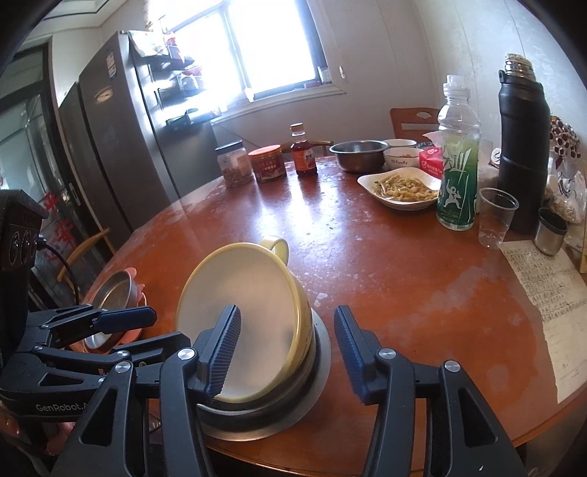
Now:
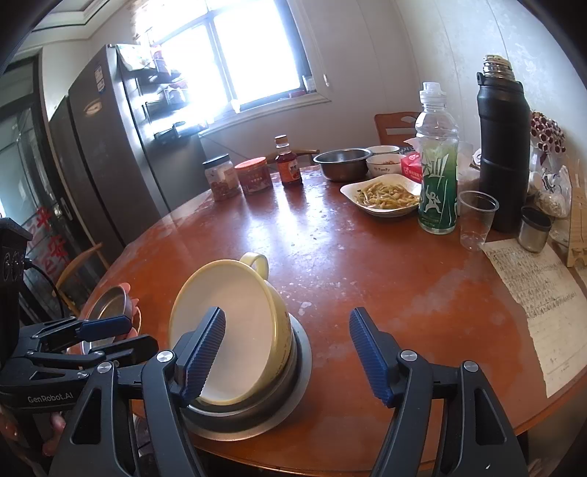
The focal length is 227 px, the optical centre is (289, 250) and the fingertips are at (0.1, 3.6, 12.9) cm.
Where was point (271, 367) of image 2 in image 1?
[292, 362]
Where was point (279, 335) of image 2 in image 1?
[302, 327]
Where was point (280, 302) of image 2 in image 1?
[302, 290]
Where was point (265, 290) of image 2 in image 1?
[287, 277]
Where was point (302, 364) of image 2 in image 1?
[321, 358]
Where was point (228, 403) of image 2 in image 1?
[242, 401]
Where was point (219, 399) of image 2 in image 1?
[232, 396]
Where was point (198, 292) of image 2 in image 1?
[210, 277]
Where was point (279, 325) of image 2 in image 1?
[301, 315]
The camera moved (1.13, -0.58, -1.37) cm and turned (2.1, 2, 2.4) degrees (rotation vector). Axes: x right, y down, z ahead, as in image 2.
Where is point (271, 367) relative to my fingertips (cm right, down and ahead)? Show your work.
Same point in image 1: (292, 362)
Lens distortion: too large to triangulate
Depth by eye ~ 13.1 cm
Right of the camera ~ -1.1 cm
Down from the camera ~ 7.5 cm
Offset = (right, down, depth) - fingertips = (-1.1, 7.5, 13.1) - (0.1, 3.6, 12.9) = (-1.2, 3.9, 0.2) cm
If I closed now, would that point be between the fingertips? no
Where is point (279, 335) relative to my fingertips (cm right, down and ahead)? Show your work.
Same point in image 1: (302, 327)
Lens distortion: small
Without the rotation = (302, 327) rotated by (-2.1, -2, -2.4) degrees = (298, 336)
Disparity in x = 298 - 279 = 19 px
Pixels from centre = 298 - 289 = 9 px
Depth = (focal length * move right - pixels from centre * move ahead) / disparity = (227 * 1.13 - 9 * (-1.37)) / 19 = (256.51 - (-12.33)) / 19 = 268.84 / 19 = 14.1 cm
Right of the camera ~ -0.7 cm
Down from the camera ~ 5.6 cm
Offset = (right, down, depth) - fingertips = (-0.7, 5.6, 14.1) - (0.1, 3.6, 12.9) = (-0.8, 2.0, 1.2) cm
If I closed now, would that point be between the fingertips? no
